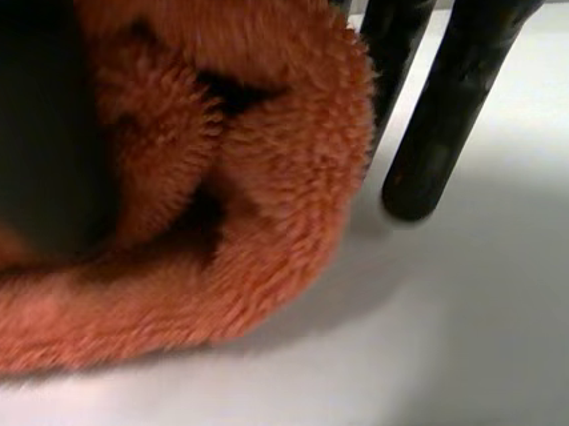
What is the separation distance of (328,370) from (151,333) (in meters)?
0.034

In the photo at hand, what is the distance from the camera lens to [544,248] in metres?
0.124

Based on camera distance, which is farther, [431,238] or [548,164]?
[548,164]

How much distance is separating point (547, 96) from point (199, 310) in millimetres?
191

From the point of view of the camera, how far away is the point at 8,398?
95 mm

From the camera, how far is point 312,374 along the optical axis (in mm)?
94

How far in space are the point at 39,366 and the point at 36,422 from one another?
14mm

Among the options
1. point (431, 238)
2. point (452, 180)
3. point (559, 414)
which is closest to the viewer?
point (559, 414)

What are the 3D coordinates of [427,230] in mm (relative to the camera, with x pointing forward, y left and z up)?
(136, -36, -5)

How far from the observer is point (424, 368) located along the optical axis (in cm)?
9.4

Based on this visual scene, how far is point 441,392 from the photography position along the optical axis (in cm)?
8.8

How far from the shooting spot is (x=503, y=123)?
7.95 inches

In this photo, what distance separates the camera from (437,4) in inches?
20.56

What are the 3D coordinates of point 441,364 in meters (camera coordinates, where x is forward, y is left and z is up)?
(0.094, -0.027, -0.027)

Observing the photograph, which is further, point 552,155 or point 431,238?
point 552,155

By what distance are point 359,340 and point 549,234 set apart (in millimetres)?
59

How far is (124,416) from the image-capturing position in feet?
0.291

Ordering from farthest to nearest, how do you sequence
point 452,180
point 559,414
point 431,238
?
point 452,180, point 431,238, point 559,414

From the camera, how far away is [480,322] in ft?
0.338

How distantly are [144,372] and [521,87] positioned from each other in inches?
8.45

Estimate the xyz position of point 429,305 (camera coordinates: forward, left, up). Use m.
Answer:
(0.109, -0.029, -0.019)

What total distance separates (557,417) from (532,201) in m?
0.075

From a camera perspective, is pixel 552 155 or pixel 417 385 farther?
pixel 552 155
